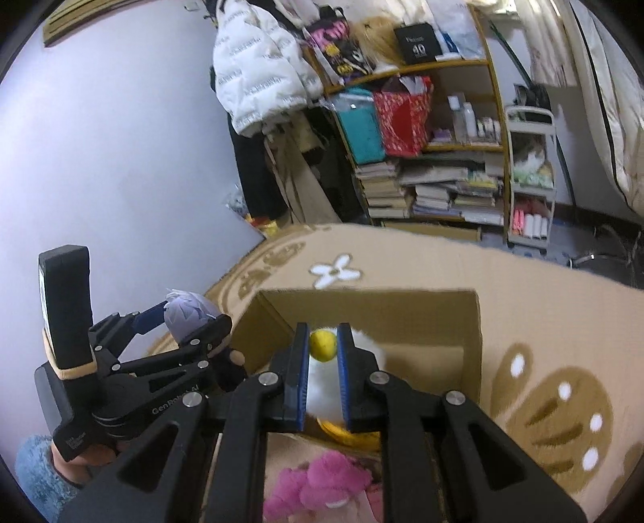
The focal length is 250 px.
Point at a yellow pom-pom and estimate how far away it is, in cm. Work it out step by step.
Location: (324, 342)
Edges: (323, 328), (323, 362)
Size in pixels = 362 − 328 = 34 px
Actual size ≈ 1.8 cm
Depth = focal length × actual size ÷ size in pixels = 250 × 1.8 ÷ 34 = 13.2 cm
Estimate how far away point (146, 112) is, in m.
0.82
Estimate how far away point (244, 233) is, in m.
1.36
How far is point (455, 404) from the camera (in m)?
0.06
